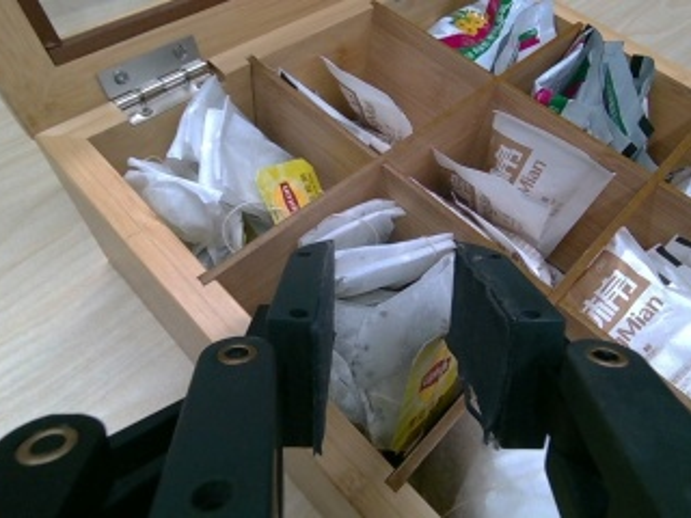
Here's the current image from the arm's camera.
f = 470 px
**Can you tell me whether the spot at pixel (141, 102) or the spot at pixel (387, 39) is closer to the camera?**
The spot at pixel (141, 102).

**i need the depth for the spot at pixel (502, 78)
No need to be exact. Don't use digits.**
Seven inches.

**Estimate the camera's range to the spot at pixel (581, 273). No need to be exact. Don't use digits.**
Six inches.

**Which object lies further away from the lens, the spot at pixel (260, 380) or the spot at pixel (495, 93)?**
The spot at pixel (495, 93).

